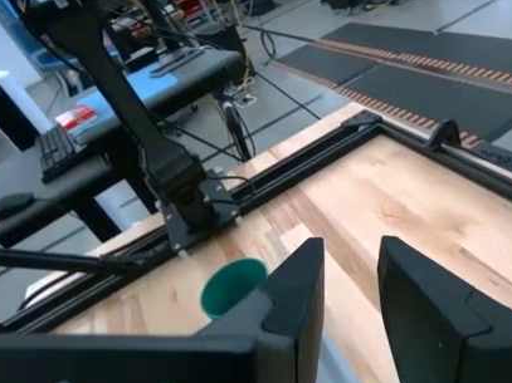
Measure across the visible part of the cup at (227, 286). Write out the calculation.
Actual size ≈ 8.0 cm
Edges: (201, 308), (259, 261)
Apparent size = √((259 − 201)² + (308 − 261)²) = 75 px
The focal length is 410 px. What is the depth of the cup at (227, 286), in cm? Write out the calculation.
Distance from the camera = focal length × actual size / apparent size = 410 × 8.0 / 75 = 43.7 cm
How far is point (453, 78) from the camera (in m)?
3.20
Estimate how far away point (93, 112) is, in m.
1.19
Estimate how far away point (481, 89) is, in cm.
290.0
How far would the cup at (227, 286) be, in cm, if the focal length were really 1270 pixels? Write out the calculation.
Distance from the camera = focal length × actual size / apparent size = 1270 × 8.0 / 75 = 135.5 cm
